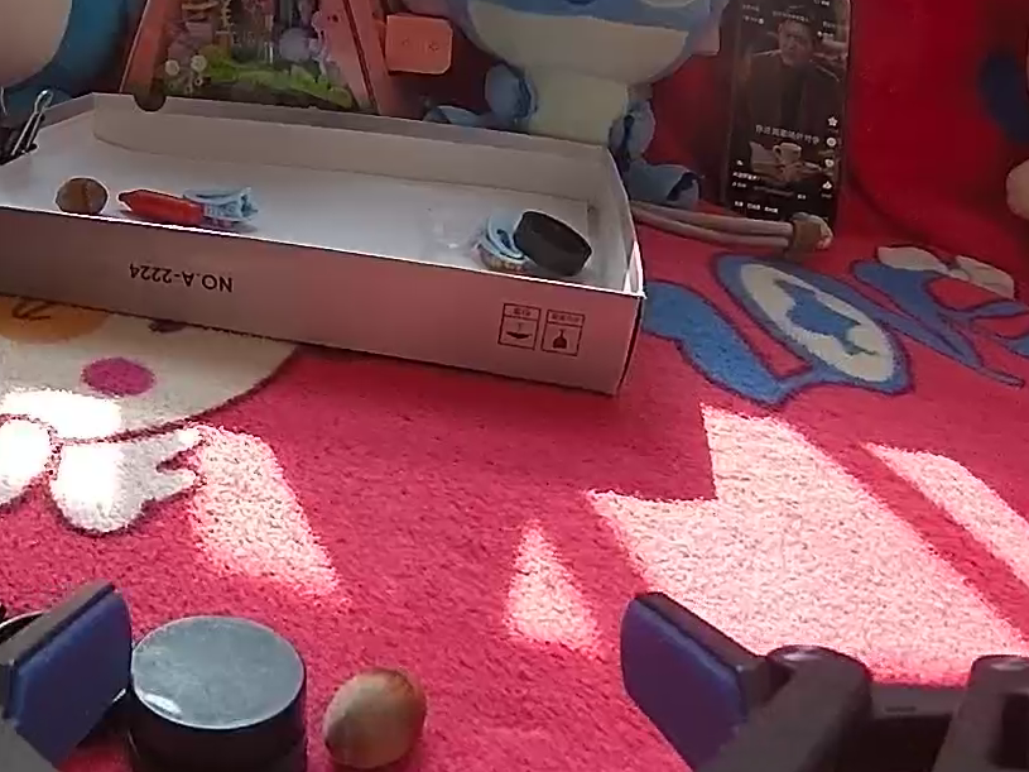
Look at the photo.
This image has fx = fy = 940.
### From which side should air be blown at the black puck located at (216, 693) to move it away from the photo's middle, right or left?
right

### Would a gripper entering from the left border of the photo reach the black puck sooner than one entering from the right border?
yes

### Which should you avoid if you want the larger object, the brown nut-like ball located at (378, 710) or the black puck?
the brown nut-like ball

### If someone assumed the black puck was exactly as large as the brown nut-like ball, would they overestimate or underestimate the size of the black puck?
underestimate

